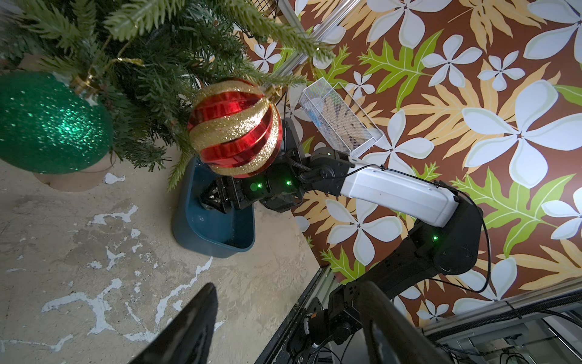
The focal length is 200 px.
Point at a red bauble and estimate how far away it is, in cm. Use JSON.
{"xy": [235, 128], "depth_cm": 14.5}
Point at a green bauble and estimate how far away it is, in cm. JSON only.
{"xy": [55, 132], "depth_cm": 11.3}
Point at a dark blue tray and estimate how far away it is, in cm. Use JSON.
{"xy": [217, 234], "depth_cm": 45.3}
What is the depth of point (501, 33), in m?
0.574
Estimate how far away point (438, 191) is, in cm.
32.2
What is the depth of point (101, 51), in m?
0.166
